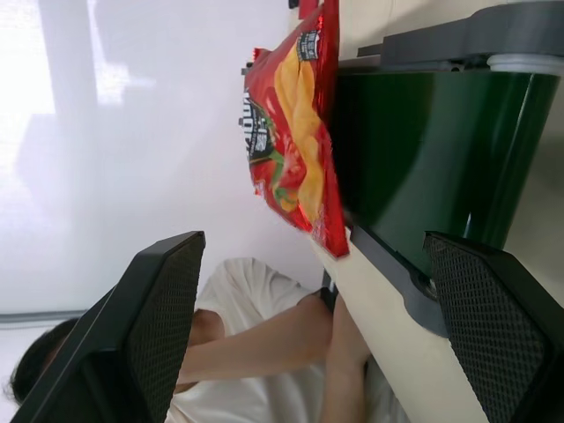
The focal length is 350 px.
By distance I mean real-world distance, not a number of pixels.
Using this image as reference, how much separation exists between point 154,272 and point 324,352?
559mm

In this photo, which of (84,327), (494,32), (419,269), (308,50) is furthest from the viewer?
(308,50)

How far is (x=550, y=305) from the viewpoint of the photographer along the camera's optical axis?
63 millimetres

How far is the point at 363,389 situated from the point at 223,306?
33.8 centimetres

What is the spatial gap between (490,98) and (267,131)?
5.86 inches

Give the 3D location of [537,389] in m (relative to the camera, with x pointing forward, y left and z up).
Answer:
(0.060, -0.044, -0.031)

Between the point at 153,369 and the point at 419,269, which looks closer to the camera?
the point at 153,369

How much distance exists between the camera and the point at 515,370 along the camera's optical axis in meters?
0.06

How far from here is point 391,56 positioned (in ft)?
0.45

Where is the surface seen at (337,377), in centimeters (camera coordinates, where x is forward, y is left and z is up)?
(53.7, -8.6, -25.5)

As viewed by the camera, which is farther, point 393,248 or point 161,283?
point 393,248

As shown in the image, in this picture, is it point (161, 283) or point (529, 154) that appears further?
point (529, 154)

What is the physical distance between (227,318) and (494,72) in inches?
28.16

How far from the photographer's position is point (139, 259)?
0.250 feet

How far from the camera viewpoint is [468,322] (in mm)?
80

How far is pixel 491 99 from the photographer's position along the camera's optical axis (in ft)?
0.31

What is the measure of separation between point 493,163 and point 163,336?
0.315 ft

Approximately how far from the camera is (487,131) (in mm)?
97

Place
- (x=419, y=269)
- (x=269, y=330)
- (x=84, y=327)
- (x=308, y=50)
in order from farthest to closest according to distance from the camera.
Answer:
(x=269, y=330)
(x=308, y=50)
(x=419, y=269)
(x=84, y=327)

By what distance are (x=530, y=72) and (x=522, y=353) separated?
0.07 meters

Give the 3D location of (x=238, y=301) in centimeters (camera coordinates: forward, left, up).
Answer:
(74.6, 9.4, -19.0)

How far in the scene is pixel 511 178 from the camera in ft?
0.32

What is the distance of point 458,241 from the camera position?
0.09 m
